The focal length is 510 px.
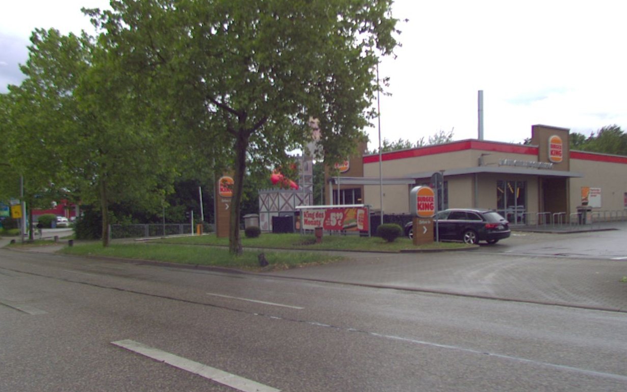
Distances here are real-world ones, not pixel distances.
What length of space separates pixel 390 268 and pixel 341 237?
1009cm

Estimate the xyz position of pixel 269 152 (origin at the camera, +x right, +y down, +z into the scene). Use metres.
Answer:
(-1.89, -1.79, 21.91)

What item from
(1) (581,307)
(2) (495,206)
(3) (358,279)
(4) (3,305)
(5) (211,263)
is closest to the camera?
(1) (581,307)

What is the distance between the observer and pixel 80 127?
79.9ft

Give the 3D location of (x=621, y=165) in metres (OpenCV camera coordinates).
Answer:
(25.08, -2.40, 41.76)

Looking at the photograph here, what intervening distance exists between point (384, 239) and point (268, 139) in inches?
246

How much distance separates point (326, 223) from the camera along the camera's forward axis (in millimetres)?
25109

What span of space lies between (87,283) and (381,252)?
10435 millimetres

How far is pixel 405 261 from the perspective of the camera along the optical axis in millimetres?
16895

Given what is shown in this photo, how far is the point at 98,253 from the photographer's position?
2511 centimetres

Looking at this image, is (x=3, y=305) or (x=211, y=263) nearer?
(x=3, y=305)

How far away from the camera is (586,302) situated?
922cm

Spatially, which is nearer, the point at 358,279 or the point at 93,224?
the point at 358,279

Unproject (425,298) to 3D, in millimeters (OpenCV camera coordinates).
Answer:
(2214, 1969, 10028)

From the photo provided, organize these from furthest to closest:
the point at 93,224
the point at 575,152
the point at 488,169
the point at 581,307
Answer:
the point at 93,224 → the point at 575,152 → the point at 488,169 → the point at 581,307

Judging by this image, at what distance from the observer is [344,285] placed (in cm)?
1241

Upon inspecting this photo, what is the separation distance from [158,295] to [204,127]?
1073 centimetres

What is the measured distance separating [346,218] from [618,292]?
579 inches

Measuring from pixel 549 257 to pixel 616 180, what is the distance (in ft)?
99.9

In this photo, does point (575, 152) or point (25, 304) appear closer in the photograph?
point (25, 304)

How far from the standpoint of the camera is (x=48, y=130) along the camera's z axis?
78.8 ft

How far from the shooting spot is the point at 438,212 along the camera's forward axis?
19.3 meters

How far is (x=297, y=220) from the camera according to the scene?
3275 cm
